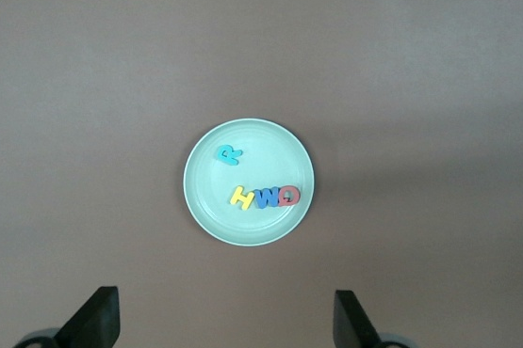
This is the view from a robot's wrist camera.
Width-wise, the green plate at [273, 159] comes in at 20.0 centimeters.
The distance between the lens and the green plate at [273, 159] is 57.6 centimeters.
